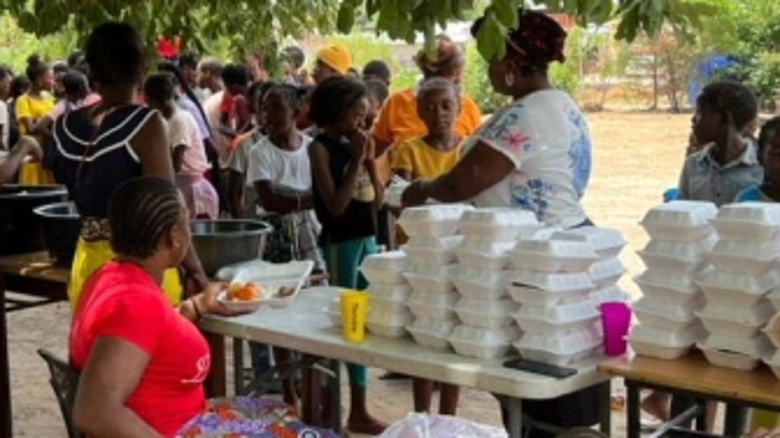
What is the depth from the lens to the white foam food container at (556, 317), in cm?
311.7
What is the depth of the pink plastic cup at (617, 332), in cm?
318.9
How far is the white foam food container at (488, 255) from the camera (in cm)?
319.3
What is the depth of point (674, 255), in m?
3.080
